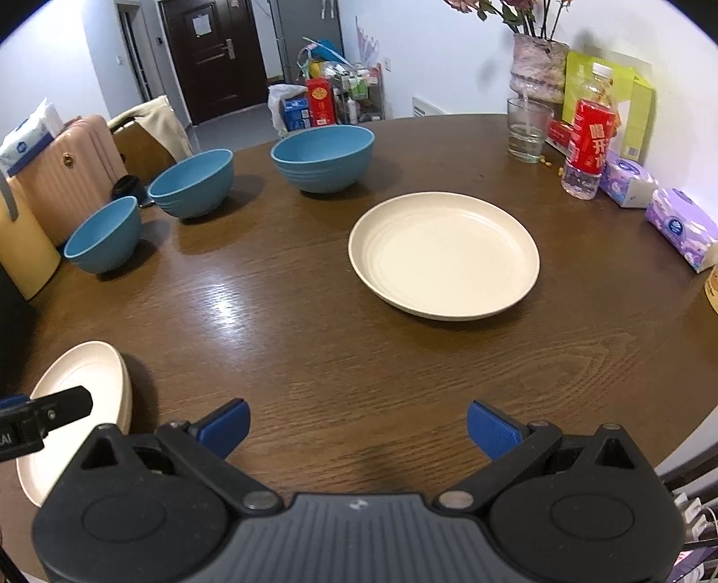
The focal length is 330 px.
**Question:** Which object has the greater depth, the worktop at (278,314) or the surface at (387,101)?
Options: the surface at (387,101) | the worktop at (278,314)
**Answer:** the surface at (387,101)

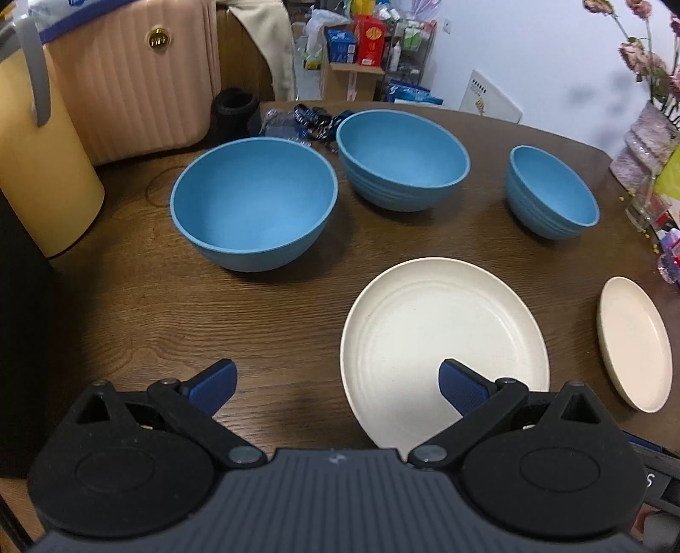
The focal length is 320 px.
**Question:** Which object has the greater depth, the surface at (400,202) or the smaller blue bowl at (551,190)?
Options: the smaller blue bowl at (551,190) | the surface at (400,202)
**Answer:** the smaller blue bowl at (551,190)

